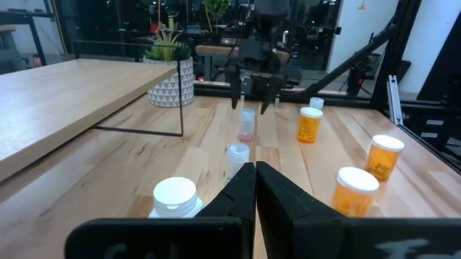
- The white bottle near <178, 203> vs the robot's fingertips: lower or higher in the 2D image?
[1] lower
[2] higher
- 1
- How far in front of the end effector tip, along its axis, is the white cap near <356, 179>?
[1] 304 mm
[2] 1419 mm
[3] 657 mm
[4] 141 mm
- 4
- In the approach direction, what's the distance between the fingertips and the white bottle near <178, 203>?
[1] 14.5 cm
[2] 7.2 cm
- 2
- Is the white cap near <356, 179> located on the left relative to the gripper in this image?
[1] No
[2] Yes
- 1
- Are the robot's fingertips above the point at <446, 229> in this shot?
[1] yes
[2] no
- 1
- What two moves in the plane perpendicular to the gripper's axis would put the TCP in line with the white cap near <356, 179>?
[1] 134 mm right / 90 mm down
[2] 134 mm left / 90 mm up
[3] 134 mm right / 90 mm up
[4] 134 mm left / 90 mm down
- 1
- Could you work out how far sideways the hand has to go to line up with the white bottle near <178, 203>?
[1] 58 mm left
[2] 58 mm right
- 1
